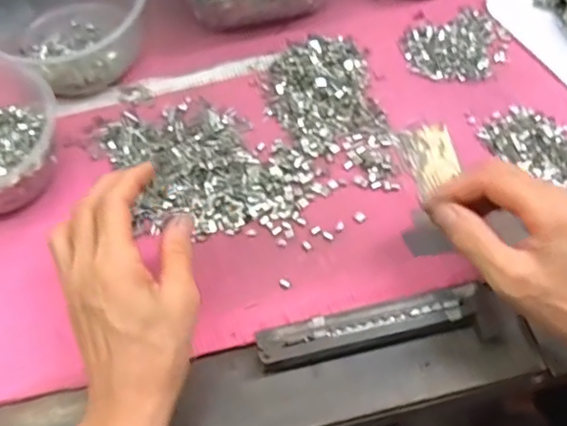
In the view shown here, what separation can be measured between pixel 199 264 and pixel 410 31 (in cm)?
27.2

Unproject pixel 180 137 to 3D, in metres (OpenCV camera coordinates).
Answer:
(-0.080, -0.059, 0.454)

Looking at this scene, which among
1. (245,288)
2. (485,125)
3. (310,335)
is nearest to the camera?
(310,335)

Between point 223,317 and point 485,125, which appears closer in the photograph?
point 223,317

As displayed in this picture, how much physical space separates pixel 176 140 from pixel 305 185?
108 millimetres

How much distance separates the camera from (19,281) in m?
0.406

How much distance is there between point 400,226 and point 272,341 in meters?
0.127

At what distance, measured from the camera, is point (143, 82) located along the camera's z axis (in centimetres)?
48.3

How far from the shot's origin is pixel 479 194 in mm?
334

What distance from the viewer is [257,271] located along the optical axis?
1.323ft

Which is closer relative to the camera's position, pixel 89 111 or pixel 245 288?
pixel 245 288

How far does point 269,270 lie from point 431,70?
220 millimetres

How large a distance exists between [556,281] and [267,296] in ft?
0.589

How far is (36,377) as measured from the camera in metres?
0.380

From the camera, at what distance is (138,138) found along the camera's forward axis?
45.3 centimetres

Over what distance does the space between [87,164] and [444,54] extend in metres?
0.303

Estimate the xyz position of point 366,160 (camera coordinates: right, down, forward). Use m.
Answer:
(0.063, -0.040, 0.441)

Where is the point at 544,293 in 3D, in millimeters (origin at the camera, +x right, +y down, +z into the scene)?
(138, 43, 307)

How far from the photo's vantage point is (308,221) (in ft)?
1.373

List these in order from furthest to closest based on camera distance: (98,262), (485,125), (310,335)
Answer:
(485,125) > (310,335) > (98,262)

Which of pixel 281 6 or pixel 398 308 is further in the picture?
pixel 281 6

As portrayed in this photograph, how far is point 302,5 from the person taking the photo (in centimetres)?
48.7

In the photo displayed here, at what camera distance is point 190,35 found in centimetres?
50.1
